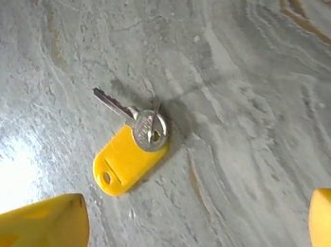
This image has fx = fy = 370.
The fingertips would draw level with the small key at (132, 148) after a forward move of 63mm.
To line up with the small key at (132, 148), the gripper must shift left.
